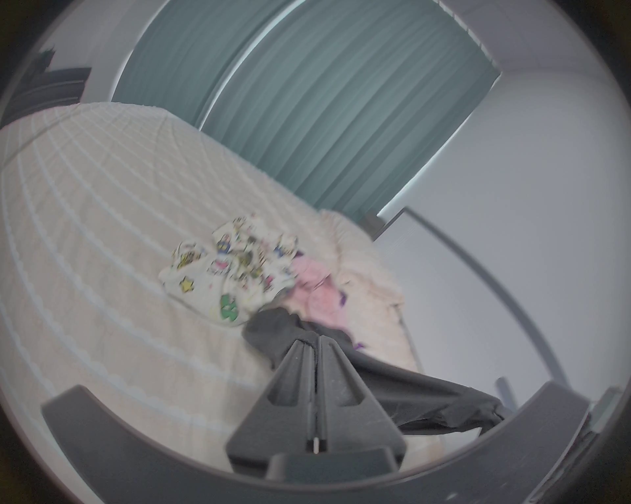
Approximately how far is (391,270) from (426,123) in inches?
53.40

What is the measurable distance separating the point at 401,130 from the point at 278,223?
1370mm

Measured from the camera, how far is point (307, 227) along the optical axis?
0.825 meters

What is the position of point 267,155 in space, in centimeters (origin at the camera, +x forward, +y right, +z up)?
(129.7, -39.8, 82.1)

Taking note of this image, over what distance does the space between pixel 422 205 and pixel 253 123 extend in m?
1.469

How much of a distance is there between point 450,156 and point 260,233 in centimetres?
156.9

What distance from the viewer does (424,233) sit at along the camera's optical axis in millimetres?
912

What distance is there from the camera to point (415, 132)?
3.821 feet

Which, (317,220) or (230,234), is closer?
(230,234)

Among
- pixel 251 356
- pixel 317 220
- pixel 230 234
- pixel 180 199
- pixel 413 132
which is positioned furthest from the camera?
pixel 413 132

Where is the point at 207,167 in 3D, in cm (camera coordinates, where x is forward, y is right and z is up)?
(60.6, -45.8, 36.0)

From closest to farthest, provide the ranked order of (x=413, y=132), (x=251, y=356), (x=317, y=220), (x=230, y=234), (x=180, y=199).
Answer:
(x=251, y=356)
(x=230, y=234)
(x=180, y=199)
(x=317, y=220)
(x=413, y=132)

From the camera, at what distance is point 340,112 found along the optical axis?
1.113m

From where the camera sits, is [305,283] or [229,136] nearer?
[305,283]

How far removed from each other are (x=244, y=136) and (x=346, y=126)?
2.799ft

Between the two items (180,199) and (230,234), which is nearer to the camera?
(230,234)

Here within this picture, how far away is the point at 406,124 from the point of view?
1133 mm

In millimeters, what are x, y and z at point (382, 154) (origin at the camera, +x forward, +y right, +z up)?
(1297, 589, 848)

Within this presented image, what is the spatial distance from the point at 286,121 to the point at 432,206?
50.04 inches

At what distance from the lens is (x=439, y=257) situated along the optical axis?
2.437ft

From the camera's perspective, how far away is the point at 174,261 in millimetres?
243

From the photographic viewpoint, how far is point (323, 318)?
41.4cm

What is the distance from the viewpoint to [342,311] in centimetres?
43.3
